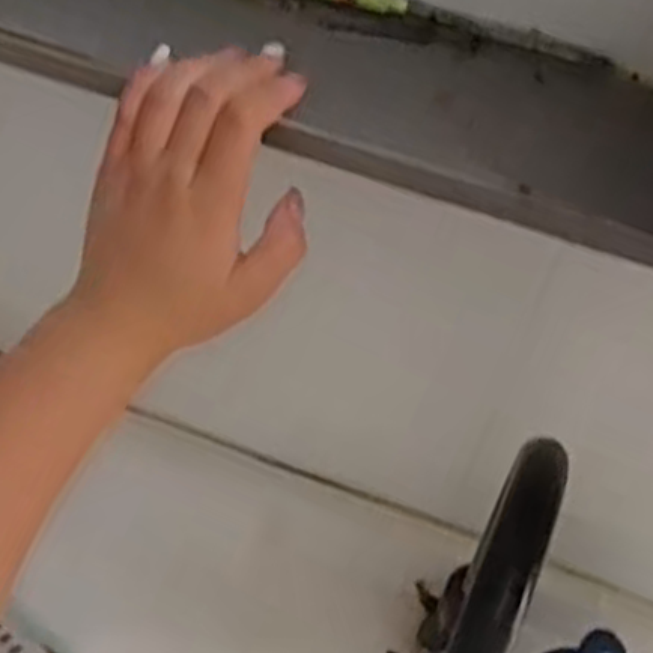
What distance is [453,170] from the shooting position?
0.396 metres

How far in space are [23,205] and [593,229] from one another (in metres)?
0.397

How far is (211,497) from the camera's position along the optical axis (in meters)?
0.712

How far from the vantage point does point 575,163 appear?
400 mm

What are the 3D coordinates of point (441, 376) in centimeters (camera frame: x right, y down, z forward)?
(7.1, 3.1, 63.1)

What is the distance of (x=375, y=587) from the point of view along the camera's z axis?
74.5cm

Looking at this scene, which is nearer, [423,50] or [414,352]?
[423,50]

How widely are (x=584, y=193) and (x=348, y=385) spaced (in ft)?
0.894

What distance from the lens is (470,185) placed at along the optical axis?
0.394 meters

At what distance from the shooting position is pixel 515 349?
2.039ft

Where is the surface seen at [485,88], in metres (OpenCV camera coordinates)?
(0.066, -0.100, 0.430)

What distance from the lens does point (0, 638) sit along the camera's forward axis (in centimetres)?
63.3

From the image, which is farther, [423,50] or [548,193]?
[423,50]

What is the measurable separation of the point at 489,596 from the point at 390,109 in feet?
0.641

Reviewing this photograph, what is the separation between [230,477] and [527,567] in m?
0.357

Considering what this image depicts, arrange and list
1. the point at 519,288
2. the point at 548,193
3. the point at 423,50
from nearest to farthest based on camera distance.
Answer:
the point at 548,193 → the point at 423,50 → the point at 519,288

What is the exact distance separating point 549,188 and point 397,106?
71 millimetres

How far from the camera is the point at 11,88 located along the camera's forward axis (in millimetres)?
609

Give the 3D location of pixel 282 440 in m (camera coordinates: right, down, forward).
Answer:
(-0.028, 0.072, 0.637)

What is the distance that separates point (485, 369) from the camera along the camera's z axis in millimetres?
626

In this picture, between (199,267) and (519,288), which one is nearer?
(199,267)

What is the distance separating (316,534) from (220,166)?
0.403 meters

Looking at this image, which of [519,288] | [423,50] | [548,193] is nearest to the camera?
[548,193]
